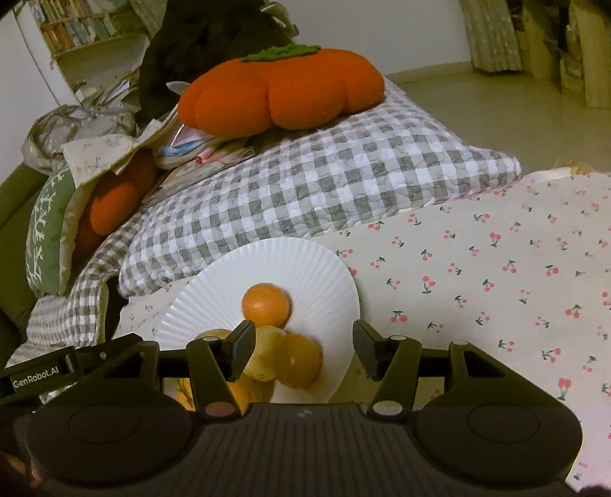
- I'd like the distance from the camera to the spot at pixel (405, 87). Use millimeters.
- The spot at pixel (405, 87) sits about 1683 mm away.
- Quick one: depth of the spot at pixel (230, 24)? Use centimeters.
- Approximately 74.6 cm.
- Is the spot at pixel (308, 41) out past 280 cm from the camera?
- No
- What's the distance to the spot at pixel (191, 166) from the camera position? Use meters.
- Estimated at 0.502 m.
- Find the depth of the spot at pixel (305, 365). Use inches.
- Approximately 7.1 in.
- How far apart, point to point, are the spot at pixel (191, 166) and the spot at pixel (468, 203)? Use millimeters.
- 477 mm
